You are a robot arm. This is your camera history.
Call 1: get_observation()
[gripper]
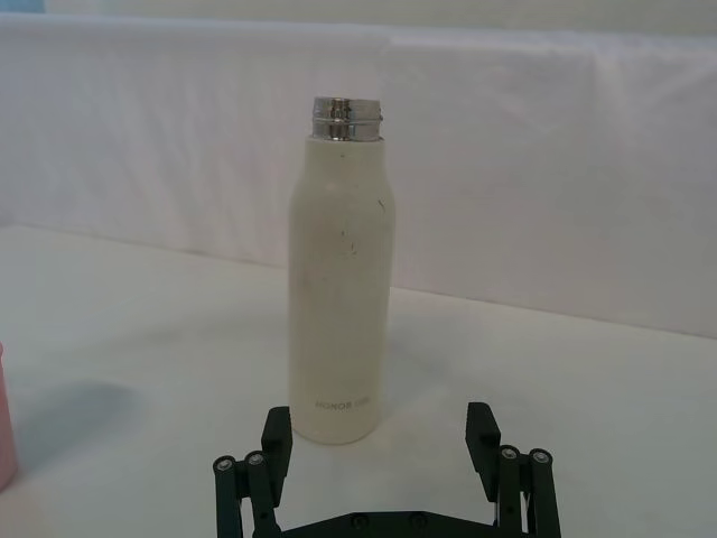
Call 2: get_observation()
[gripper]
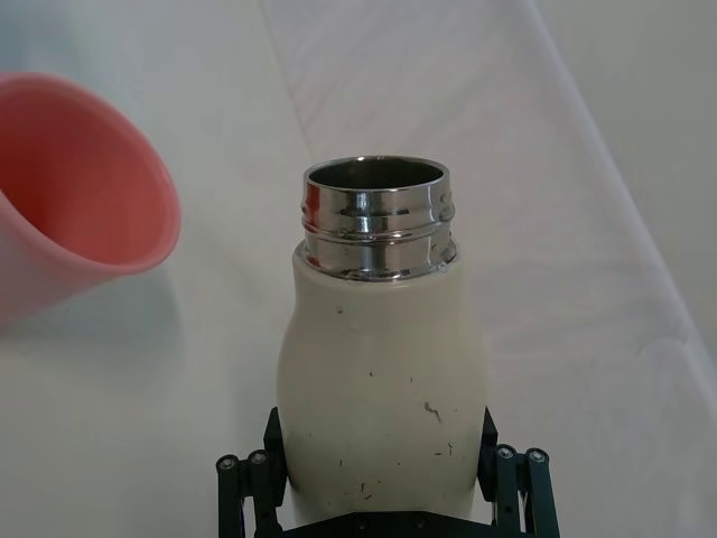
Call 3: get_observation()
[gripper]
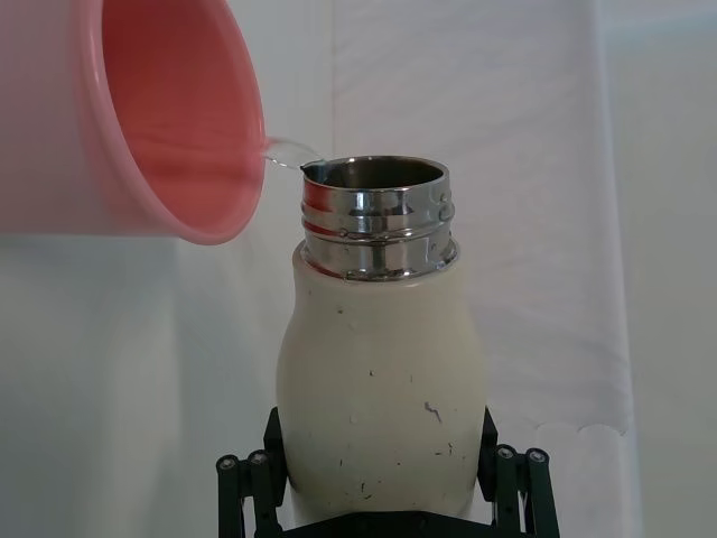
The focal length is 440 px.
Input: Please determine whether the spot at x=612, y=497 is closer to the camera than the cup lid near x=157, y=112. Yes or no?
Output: No
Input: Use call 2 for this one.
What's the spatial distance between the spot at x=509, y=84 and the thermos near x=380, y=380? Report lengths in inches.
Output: The real-world distance between the spot at x=509, y=84 and the thermos near x=380, y=380 is approximately 17.4 inches.
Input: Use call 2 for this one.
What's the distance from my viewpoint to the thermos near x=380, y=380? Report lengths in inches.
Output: The picture puts the thermos near x=380, y=380 at a depth of 4.7 inches.
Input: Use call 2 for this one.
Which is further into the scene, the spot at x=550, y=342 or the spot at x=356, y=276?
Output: Between the spot at x=550, y=342 and the spot at x=356, y=276, the more distant from the lens is the spot at x=550, y=342.
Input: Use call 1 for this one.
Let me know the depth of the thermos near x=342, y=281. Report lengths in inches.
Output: By my estimate, the thermos near x=342, y=281 is 10.4 inches from the camera.
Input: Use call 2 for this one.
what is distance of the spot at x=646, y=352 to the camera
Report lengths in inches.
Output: From the lens, the spot at x=646, y=352 is about 15.8 inches away.
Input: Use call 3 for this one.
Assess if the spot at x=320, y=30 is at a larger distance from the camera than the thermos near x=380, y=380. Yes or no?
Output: Yes
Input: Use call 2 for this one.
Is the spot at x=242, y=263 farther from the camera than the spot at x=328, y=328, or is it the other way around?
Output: Depth comparison of the spot at x=242, y=263 and the spot at x=328, y=328: the farther is the spot at x=242, y=263.
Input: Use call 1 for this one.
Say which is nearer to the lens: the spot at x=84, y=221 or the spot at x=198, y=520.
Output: Between the spot at x=198, y=520 and the spot at x=84, y=221, the nearer to the camera turns out to be the spot at x=198, y=520.
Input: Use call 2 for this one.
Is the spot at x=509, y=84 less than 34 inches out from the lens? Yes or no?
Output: Yes
